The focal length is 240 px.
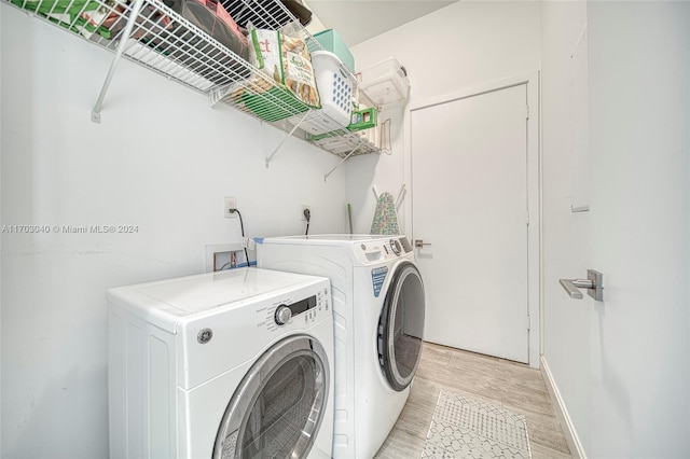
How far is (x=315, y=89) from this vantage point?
1.30 meters

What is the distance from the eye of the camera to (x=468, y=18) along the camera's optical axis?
202cm

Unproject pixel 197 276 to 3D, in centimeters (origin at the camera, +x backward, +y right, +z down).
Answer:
(-112, -69, 22)

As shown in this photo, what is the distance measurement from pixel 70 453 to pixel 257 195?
132cm

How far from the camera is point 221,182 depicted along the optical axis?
1.38 meters

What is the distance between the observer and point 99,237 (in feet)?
3.07

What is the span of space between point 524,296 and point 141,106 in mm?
2611

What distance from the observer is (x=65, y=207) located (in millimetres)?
858

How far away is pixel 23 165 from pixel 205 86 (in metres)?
0.77

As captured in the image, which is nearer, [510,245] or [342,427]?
[342,427]

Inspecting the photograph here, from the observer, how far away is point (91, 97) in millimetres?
920

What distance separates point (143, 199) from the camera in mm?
1058

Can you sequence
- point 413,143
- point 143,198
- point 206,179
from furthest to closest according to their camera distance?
point 413,143
point 206,179
point 143,198

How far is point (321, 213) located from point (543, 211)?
5.62 feet

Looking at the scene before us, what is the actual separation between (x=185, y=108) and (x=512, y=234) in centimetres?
230

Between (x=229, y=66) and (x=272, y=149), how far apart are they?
0.63 m

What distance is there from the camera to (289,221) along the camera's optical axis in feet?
6.11

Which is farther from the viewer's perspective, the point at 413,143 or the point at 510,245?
the point at 413,143

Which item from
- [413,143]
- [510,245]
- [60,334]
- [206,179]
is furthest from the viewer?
[413,143]

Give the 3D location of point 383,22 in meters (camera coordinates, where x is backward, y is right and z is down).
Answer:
(-2.29, 0.36, -1.96)

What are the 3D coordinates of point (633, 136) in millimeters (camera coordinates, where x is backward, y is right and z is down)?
(-475, 567, -183)

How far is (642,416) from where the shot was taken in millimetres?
458

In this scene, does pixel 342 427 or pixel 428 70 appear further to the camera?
pixel 428 70
